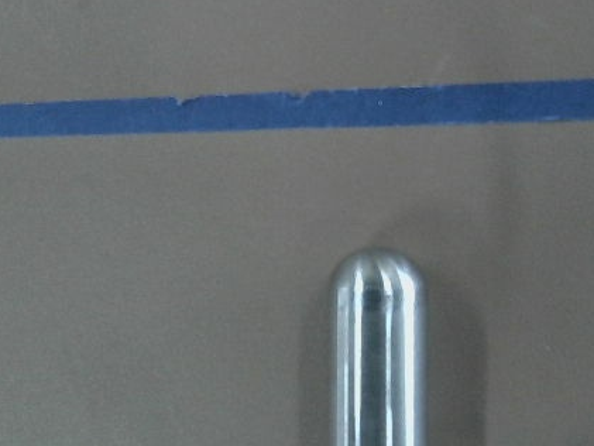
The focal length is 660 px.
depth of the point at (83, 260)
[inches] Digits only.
7.5
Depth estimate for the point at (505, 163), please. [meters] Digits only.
0.162
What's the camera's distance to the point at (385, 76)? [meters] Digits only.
0.167
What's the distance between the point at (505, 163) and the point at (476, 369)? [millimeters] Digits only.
53
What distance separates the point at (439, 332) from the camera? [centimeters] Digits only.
17.0
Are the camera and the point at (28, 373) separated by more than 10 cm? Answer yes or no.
Yes
